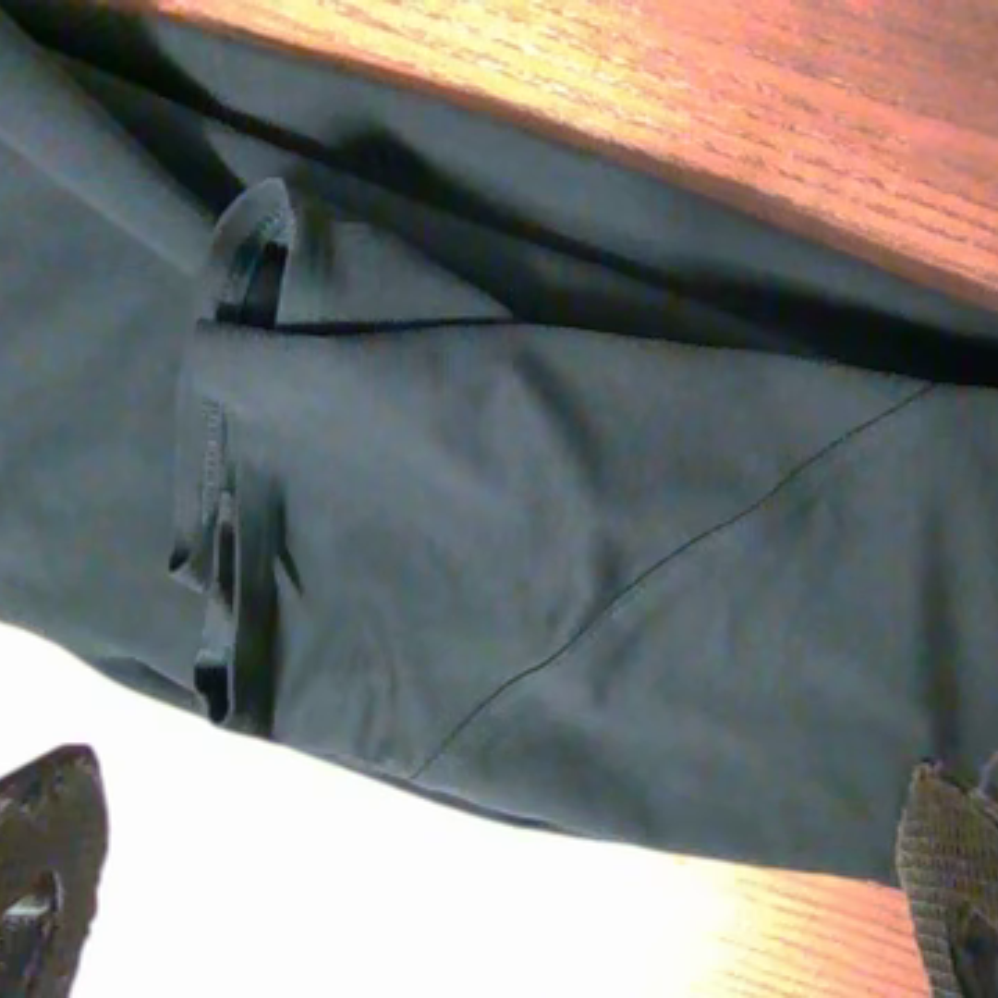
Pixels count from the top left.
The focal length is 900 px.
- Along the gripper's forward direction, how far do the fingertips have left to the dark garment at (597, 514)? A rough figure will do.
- 14 cm.
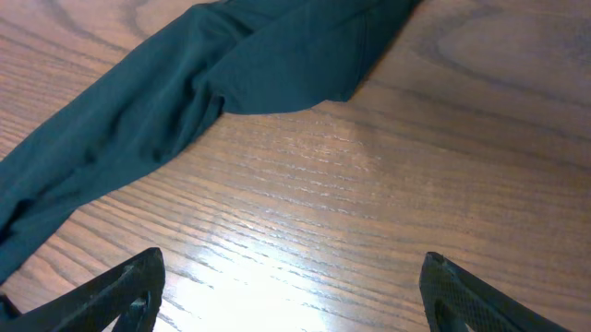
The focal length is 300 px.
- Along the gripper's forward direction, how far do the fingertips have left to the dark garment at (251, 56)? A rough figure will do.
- 16 cm.
